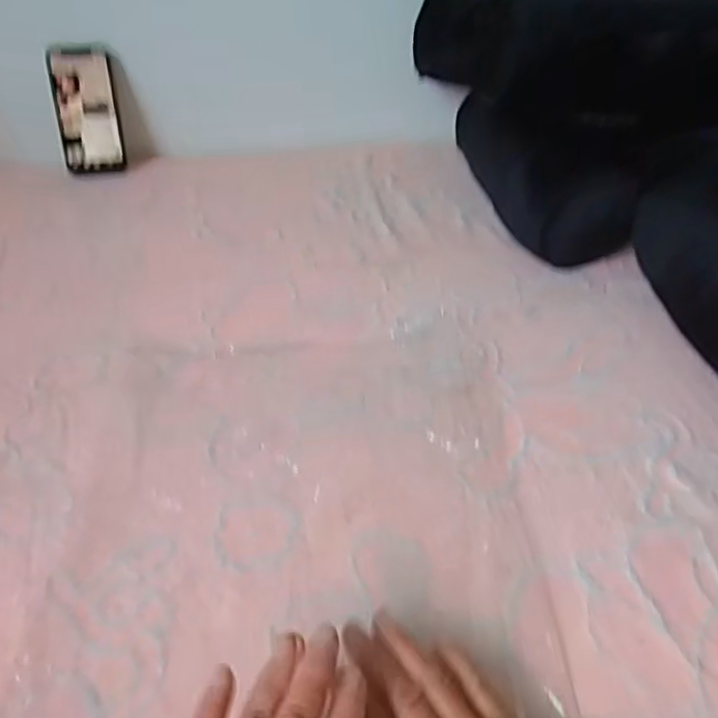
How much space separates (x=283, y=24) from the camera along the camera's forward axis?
1036 millimetres

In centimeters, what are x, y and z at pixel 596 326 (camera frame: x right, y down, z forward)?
(21.7, -3.0, 59.3)

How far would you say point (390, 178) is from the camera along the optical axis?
2.711ft

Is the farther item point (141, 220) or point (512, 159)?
point (141, 220)

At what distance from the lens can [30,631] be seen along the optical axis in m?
0.369

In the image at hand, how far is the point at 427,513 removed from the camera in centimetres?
42.6

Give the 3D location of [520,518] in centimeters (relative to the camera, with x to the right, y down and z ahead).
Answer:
(10.7, 10.6, 42.9)

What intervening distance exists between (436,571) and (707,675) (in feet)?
0.512

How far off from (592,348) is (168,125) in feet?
2.564

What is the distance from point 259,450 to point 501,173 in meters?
0.396

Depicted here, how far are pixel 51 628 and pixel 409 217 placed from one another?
21.64 inches

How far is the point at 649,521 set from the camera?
0.426 metres

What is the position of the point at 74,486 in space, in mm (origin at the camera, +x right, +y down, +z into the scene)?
(-194, 87, 445)

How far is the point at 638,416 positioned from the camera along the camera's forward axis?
50.6 centimetres

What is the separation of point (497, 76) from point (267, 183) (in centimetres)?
30.2

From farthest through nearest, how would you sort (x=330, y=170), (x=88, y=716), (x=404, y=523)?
(x=330, y=170), (x=404, y=523), (x=88, y=716)

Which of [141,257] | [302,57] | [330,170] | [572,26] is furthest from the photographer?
[302,57]

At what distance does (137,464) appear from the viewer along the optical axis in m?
0.460

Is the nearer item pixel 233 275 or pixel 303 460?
pixel 303 460

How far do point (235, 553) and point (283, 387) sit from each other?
0.504 ft

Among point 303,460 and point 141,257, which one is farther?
point 141,257

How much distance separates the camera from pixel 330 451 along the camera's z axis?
1.516 ft

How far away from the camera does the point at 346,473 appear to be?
44.8 centimetres
